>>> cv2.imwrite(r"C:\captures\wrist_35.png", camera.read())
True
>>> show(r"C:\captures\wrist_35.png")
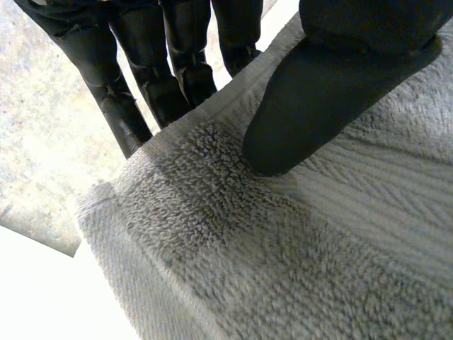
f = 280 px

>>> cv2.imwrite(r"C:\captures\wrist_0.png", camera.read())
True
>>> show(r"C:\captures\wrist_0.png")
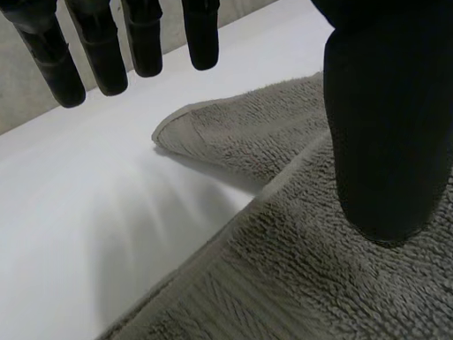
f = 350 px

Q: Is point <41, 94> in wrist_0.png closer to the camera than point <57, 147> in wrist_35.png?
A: No
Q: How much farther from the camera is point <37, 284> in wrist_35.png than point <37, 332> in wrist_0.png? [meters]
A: 0.231 metres
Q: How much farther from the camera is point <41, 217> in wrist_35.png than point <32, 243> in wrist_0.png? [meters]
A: 0.251 metres
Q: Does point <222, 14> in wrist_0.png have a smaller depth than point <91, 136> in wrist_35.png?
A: No
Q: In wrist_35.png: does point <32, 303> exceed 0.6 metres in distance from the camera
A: No
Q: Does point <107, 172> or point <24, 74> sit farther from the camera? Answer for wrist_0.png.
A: Point <24, 74>
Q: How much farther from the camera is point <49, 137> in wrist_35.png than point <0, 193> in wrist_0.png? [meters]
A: 0.122 metres
